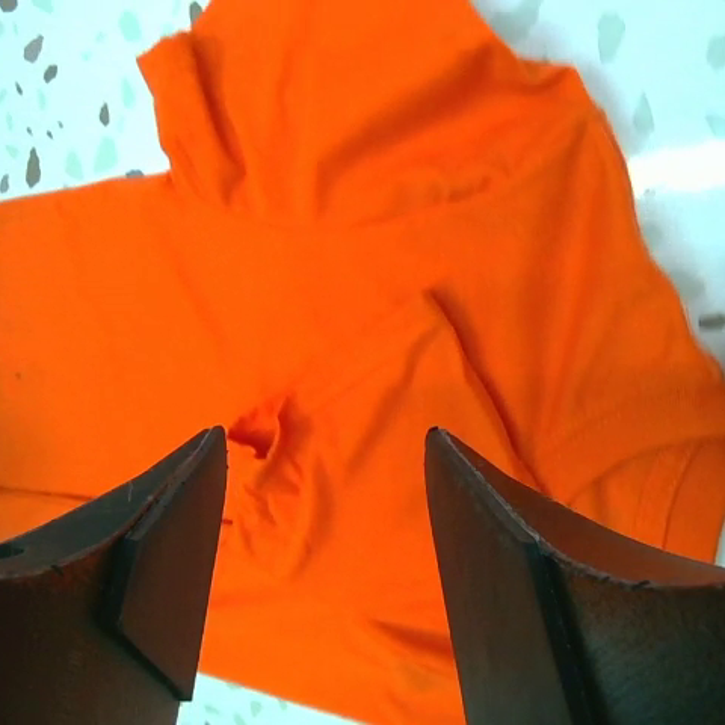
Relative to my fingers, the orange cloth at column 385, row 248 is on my right.
